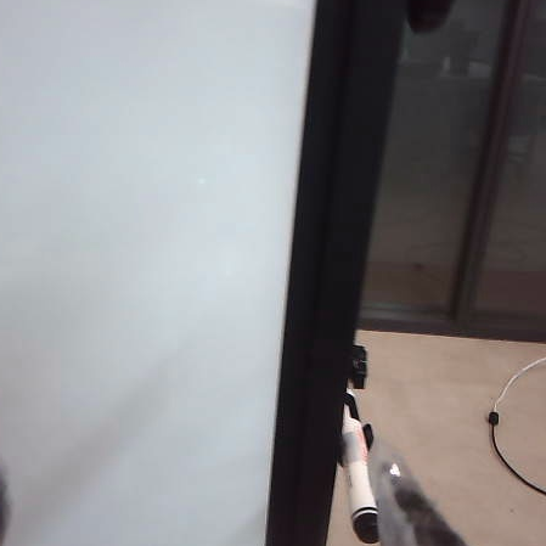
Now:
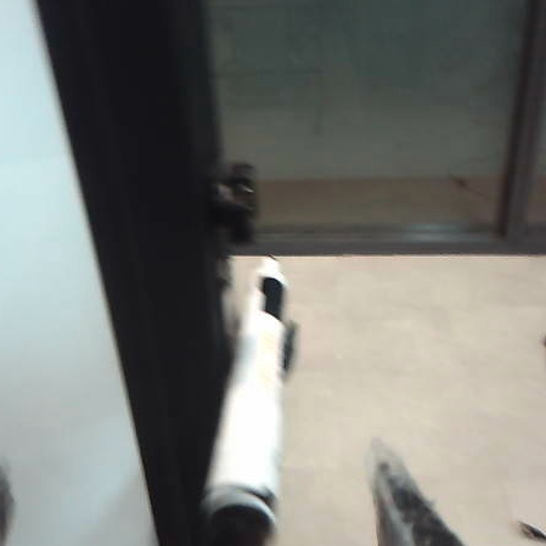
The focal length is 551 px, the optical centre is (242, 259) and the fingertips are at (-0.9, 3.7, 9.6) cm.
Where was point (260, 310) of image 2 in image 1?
[349, 417]
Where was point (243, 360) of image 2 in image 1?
[350, 446]
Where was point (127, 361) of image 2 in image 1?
[277, 443]
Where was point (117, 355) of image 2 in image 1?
[273, 439]
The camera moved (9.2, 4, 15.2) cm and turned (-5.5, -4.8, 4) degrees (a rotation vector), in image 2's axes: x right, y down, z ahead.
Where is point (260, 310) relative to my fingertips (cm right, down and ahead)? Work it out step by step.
Match in image 1: (349, 417)
Lens distortion: small
Corrected for the turn = (349, 417) rotated by (5.5, 4.8, -4) degrees = (404, 354)
Shift in x = 404 − 260 = 144 px
Pixels from centre = 404 − 242 = 162 px
Depth = (focal length × move right − pixels from centre × move ahead) ÷ shift = (551 × 9.2 − 162 × 15.2) ÷ 144 = (5069.2 − 2462.4) ÷ 144 = 2606.8 ÷ 144 = 18.1 cm
Right of the camera = (x − centre x) × depth ÷ focal length = (260 − 242) × 18.1 ÷ 551 = 0.6 cm
Down from the camera = (y − centre y) × depth ÷ focal length = (310 − 259) × 18.1 ÷ 551 = 1.7 cm
From the fingertips = (right, down, depth) − fingertips = (0.6, 1.7, 18.1) − (-0.9, 3.7, 9.6) = (1.5, -2.0, 8.5) cm
Between the fingers? no
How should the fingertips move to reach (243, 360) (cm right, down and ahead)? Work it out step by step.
Match in image 1: (350, 446)
Lens distortion: small
Corrected for the turn = (350, 446) rotated by (5.5, 4.8, -4) degrees = (406, 383)
Shift in x = 406 − 243 = 163 px
Pixels from centre = 406 − 242 = 164 px
Depth = (focal length × move right − pixels from centre × move ahead) ÷ shift = (551 × 9.2 − 164 × 15.2) ÷ 163 = (5069.2 − 2492.8) ÷ 163 = 2576.4 ÷ 163 = 15.8 cm
Right of the camera = (x − centre x) × depth ÷ focal length = (243 − 242) × 15.8 ÷ 551 = 0.0 cm
Down from the camera = (y − centre y) × depth ÷ focal length = (360 − 259) × 15.8 ÷ 551 = 2.9 cm
From the fingertips = (right, down, depth) − fingertips = (0.0, 2.9, 15.8) − (-0.9, 3.7, 9.6) = (0.9, -0.8, 6.2) cm
Between the fingers? no
